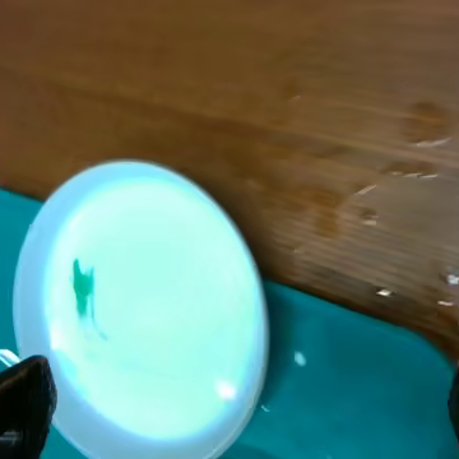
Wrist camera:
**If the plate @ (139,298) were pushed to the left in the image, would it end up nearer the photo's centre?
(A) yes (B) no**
B

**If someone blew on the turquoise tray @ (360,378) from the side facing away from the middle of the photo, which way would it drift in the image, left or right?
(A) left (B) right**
A

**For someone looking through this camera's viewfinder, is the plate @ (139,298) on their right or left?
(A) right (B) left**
B

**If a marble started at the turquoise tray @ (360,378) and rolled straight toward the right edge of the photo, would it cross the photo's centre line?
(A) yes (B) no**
B

